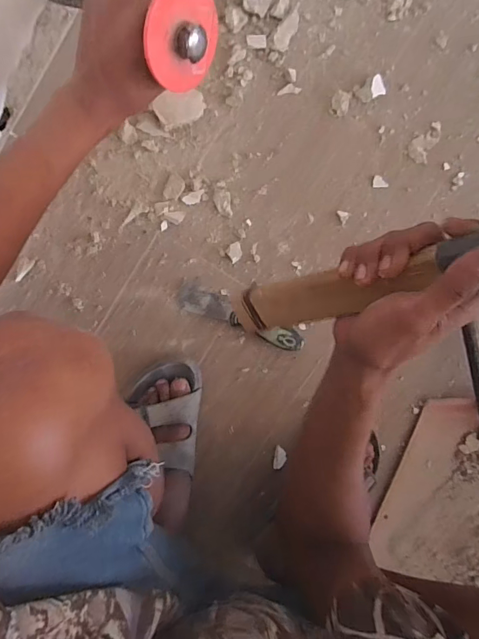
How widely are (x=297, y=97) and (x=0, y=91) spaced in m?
0.353

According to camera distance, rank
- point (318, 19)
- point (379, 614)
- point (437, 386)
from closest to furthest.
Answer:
point (379, 614), point (318, 19), point (437, 386)

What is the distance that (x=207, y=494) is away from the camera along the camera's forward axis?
62.3 cm

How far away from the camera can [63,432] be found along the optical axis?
20.5 centimetres

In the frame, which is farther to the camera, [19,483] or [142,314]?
[142,314]

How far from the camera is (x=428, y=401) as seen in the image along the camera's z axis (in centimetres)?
62.1

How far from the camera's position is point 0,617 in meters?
0.179

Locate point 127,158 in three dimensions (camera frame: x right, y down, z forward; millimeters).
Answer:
(-151, -217, 559)

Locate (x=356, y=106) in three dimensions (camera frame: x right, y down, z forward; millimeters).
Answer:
(157, -286, 559)

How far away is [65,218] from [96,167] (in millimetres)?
80

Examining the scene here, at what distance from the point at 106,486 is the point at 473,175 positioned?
605mm

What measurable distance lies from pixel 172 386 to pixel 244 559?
27.8 centimetres

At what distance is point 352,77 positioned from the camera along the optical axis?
0.556 metres

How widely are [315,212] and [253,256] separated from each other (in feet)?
0.348

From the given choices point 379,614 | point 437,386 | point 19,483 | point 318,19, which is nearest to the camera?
point 19,483

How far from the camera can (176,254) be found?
1.918ft

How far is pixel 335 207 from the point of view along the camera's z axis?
23.00 inches

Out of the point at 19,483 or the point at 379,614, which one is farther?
the point at 379,614

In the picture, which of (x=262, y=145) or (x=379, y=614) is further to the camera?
(x=262, y=145)

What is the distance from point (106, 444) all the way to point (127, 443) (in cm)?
3.2

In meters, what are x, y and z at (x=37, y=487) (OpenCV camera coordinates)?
(-0.094, 0.078, 0.192)

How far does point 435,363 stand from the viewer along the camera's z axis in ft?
1.993

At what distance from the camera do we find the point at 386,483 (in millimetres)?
632
